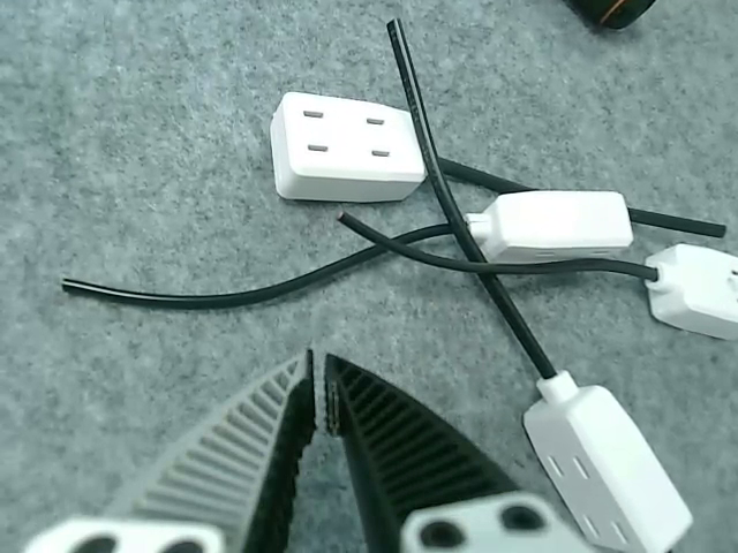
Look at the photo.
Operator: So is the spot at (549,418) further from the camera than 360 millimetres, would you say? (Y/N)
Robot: N
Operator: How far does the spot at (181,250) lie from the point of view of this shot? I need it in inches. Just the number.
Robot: 6.1
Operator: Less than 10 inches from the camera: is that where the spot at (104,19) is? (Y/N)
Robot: Y
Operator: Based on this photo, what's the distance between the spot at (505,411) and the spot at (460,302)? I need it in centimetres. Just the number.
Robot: 3.9
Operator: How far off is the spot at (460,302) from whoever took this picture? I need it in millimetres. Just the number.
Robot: 182
